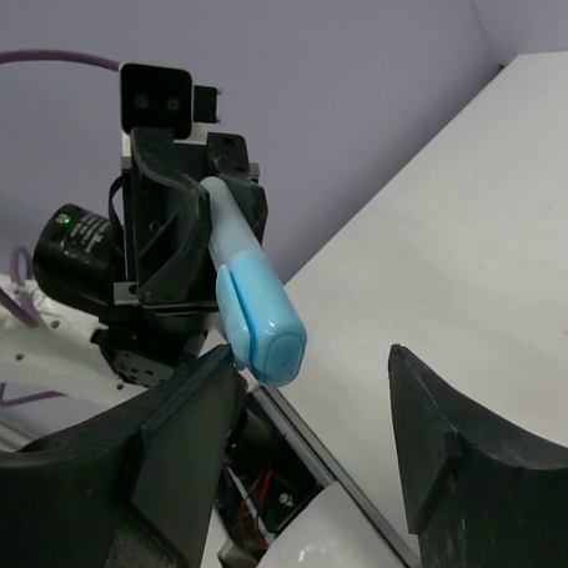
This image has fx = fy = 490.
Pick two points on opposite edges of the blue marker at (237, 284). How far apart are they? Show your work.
True size ≈ 1.9 cm
Edges: (217, 295), (272, 268)
Size in pixels = √((272 - 217)² + (295 - 268)²) = 61 px
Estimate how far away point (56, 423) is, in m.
0.73
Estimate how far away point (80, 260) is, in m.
0.31
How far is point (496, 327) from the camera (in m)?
0.50
